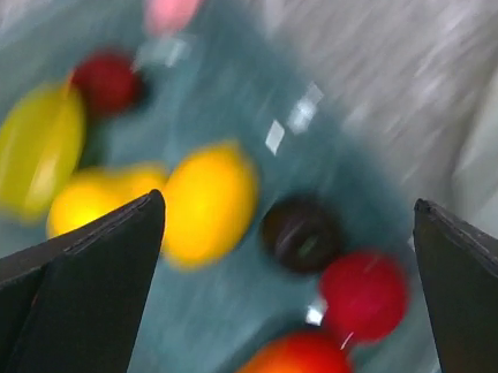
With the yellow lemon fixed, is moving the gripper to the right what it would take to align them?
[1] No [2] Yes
1
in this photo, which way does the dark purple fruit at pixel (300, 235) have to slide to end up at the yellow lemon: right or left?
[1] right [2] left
2
